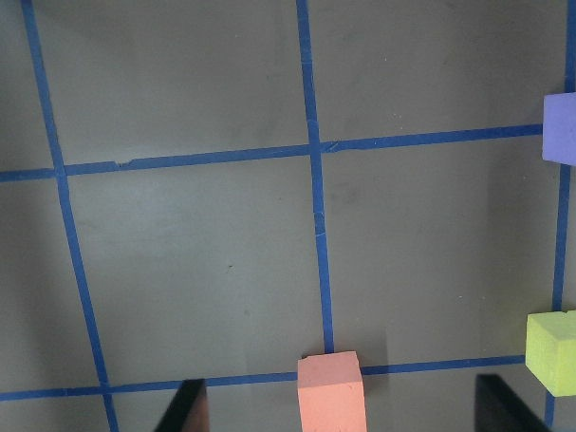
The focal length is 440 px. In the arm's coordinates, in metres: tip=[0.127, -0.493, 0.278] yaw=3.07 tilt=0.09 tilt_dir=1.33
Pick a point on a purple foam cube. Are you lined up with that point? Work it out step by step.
Purple foam cube: at (574, 135)
Spot straight below the gripper: (322, 236)
Error right in the image: about 0.209 m
Error up in the image: about 0.094 m
Image right, in the arm's axes = (cos(yaw), sin(yaw)) = (cos(3.07), sin(3.07)) = (-0.997, 0.072)
Image up, in the arm's axes = (-sin(yaw), cos(yaw)) = (-0.072, -0.997)
Move = error right * image right + error up * image up = 0.209 * (-0.997, 0.072) + 0.094 * (-0.072, -0.997) = (-0.215, -0.079) m
New position = tip + move = (0.127, -0.493) + (-0.215, -0.079) = (-0.088, -0.572) m
Length of the move = sqrt((-0.215)^2 + (-0.079)^2) = 0.229 m
Lined up (within 0.02 m)? 0.229 >= 0.02, so no
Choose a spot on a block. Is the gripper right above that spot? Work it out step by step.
Block: at (329, 380)
Spot straight below the gripper: (322, 236)
Error right in the image: about 0.005 m
Error up in the image: about -0.131 m
Image right, in the arm's axes = (cos(yaw), sin(yaw)) = (cos(3.07), sin(3.07)) = (-0.997, 0.072)
Image up, in the arm's axes = (-sin(yaw), cos(yaw)) = (-0.072, -0.997)
Move = error right * image right + error up * image up = 0.005 * (-0.997, 0.072) + (-0.131) * (-0.072, -0.997) = (0.004, 0.131) m
New position = tip + move = (0.127, -0.493) + (0.004, 0.131) = (0.131, -0.362) m
Length of the move = sqrt(0.004^2 + 0.131^2) = 0.131 m
Lined up (within 0.02 m)? 0.131 >= 0.02, so no
